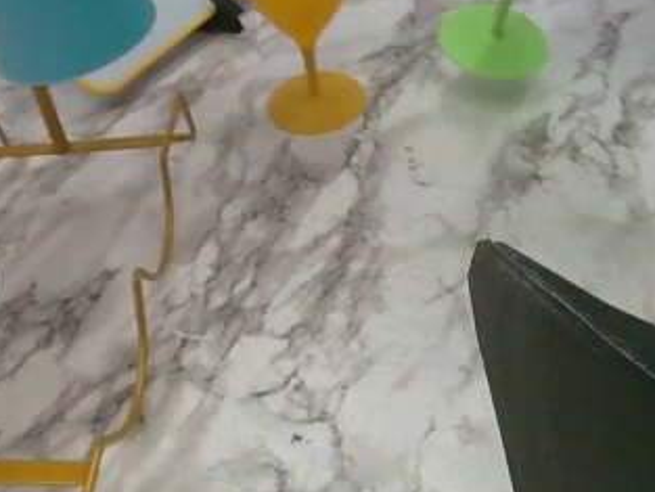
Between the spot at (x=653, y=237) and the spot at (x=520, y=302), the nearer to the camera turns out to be the spot at (x=520, y=302).
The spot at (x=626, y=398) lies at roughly 9.2 centimetres from the camera.
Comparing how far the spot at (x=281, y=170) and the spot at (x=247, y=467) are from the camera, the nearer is the spot at (x=247, y=467).
